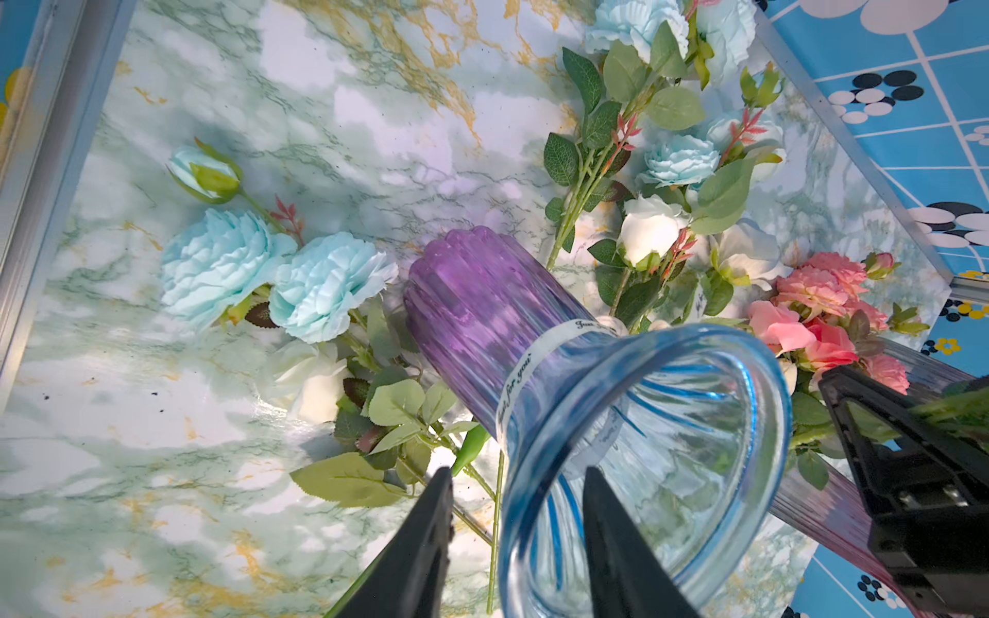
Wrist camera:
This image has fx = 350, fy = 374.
Does a tool sliding straight from the blue flower at pixel (338, 271) to the pink flower at pixel (774, 323) move toward the image's left edge? Return JSON. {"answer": "no"}
If a plan requires the blue flower at pixel (338, 271) to be left of the gripper in the camera view, is that requirement met? Return JSON. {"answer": "yes"}
If air were blown at the pink flower at pixel (774, 323) from the photo's middle outward, which way would the pink flower at pixel (774, 323) be pushed, right or left? Return JSON. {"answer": "right"}
If a grayscale depth render shows close things white and distant things black, which would be blacker, the blue flower at pixel (338, 271) or the pink flower at pixel (774, 323)? Return JSON. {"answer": "the pink flower"}
